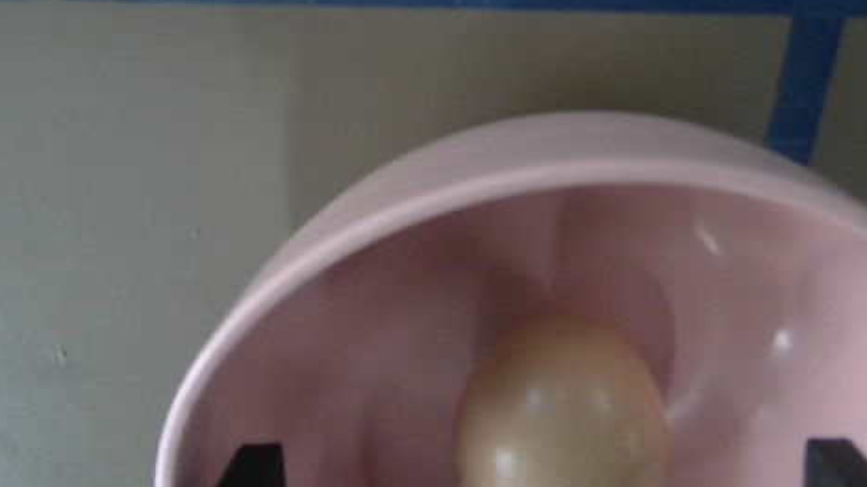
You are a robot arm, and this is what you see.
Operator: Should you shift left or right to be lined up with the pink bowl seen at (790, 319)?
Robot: Right.
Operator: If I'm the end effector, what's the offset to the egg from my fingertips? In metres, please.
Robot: Right: 0.004 m; up: 0.007 m; forward: 0.000 m.
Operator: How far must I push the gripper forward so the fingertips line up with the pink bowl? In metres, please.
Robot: 0.006 m.
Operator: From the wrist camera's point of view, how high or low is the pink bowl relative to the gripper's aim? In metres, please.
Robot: Up: 0.026 m.
